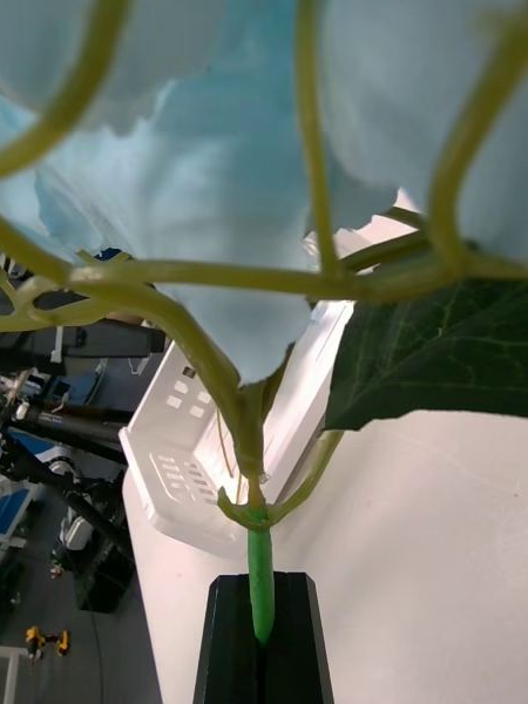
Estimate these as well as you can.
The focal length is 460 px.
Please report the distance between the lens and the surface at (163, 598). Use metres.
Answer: 0.620 m
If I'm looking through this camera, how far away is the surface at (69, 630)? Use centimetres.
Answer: 264.0 cm
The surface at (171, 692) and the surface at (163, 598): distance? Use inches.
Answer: 4.6 in
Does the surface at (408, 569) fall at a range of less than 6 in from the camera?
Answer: No
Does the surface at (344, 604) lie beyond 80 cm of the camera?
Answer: No
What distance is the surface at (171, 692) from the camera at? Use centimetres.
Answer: 52.2 cm
